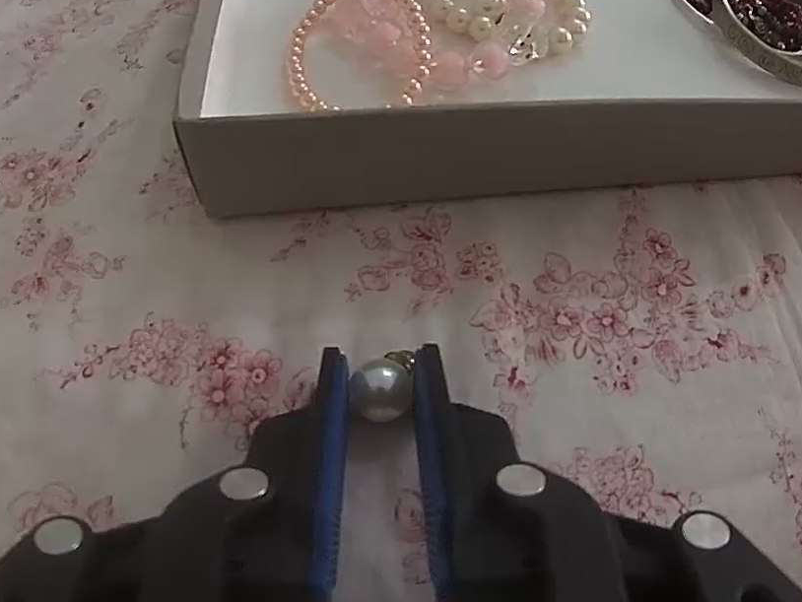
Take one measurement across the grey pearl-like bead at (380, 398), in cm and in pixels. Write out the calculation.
Real size ≈ 1.4 cm
Edge pixels: (380, 358), (380, 422)
Size in pixels = 422 − 358 = 64 px
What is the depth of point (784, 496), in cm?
10.6
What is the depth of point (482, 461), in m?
0.085
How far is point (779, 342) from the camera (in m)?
0.131
